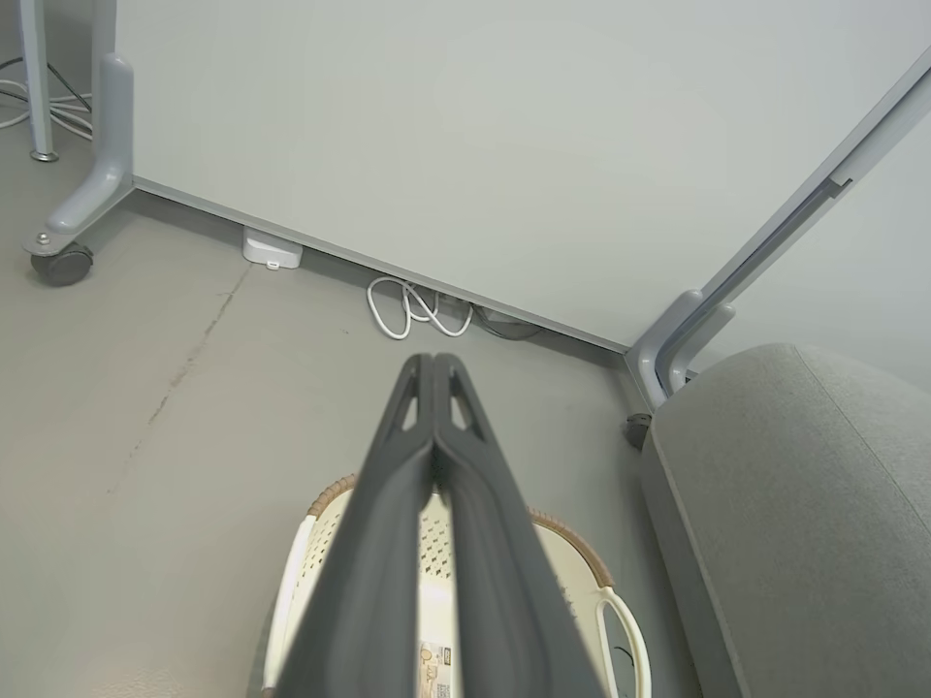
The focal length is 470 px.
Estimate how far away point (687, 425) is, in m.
0.645
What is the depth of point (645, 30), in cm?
57.5
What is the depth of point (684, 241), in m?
0.777
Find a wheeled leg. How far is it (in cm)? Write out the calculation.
Pixel: (61, 260)
Edges: (49, 282), (133, 85)
Size in the image = sqrt((133 - 49)^2 + (282 - 85)^2) = 214 px
Real size: about 28.2 cm
Depth = focal length * real size / size in the image = 470 * 28.2 / 214 = 61.9 cm
